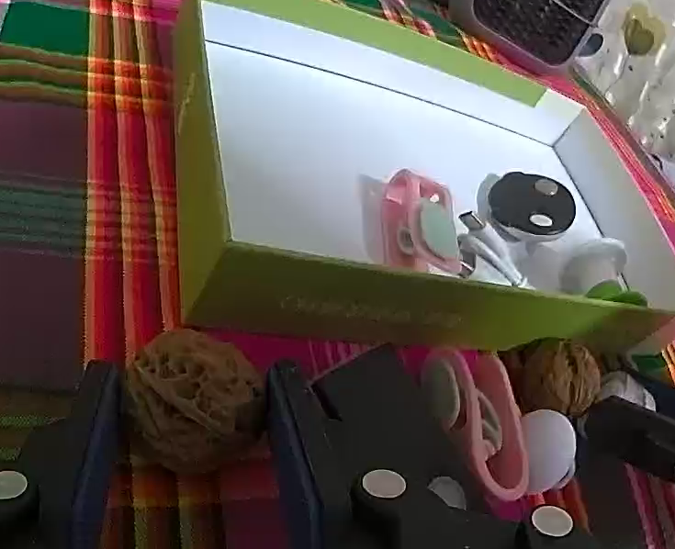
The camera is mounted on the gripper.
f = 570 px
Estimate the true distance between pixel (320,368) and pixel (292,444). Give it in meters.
0.064 m
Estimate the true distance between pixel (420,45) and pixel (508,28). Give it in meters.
0.185 m
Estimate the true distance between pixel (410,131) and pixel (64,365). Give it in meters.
0.190 m
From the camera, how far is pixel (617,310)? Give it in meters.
0.193 m
